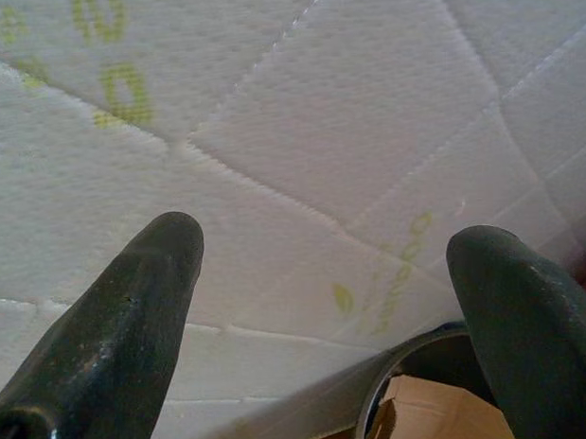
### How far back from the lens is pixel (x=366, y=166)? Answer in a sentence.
The range from the camera to pixel (x=366, y=166) is 188 mm.

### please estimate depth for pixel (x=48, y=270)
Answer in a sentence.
The camera is separated from pixel (x=48, y=270) by 169 mm.

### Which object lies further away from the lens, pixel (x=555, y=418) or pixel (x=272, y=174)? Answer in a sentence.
Out of pixel (x=555, y=418) and pixel (x=272, y=174), the one further from the camera is pixel (x=272, y=174).

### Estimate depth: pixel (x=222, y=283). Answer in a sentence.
In camera coordinates, pixel (x=222, y=283) has a depth of 217 mm.

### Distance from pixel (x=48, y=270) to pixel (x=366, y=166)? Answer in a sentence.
In the real scene, pixel (x=366, y=166) and pixel (x=48, y=270) are separated by 153 mm, point to point.

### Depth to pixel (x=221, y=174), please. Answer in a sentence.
The range from the camera to pixel (x=221, y=174) is 163 mm.

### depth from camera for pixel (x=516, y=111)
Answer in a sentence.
The distance between the lens and pixel (x=516, y=111) is 195 mm.

